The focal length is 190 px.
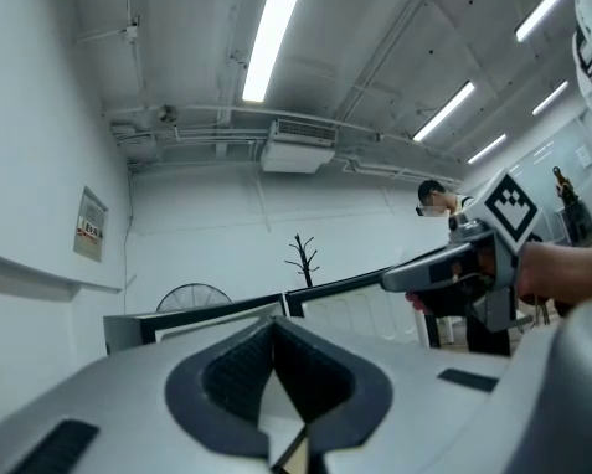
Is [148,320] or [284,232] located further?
[284,232]

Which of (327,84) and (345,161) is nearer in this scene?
(327,84)

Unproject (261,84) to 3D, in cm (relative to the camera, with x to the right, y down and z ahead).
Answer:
(-26.5, -128.6, 128.1)

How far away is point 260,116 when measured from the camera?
6.884ft

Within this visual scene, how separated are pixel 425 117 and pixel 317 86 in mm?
2492

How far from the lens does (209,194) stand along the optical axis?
2208 mm

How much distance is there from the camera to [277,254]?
2332mm

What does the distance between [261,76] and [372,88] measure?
1938 millimetres

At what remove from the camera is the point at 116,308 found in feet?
4.22

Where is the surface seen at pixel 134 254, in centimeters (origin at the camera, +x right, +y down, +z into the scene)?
(-178.7, 23.1, 165.3)

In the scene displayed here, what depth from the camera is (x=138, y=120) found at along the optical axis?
1329mm

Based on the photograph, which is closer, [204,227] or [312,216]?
[204,227]

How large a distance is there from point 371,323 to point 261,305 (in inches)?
12.51

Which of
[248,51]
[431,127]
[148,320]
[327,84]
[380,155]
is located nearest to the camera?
[148,320]

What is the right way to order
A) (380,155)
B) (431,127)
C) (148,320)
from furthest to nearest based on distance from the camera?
(380,155)
(431,127)
(148,320)

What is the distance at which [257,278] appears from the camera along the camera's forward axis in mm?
2150

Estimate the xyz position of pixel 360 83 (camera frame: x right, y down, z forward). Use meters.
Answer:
(0.886, -1.947, 1.946)

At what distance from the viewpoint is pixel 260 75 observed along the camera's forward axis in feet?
3.91

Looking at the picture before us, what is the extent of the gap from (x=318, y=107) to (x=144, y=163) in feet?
8.07

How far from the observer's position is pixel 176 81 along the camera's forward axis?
1.27 metres

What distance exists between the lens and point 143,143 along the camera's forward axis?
1.58 metres

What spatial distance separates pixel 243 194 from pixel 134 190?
1451mm

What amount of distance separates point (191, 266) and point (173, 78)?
2010mm
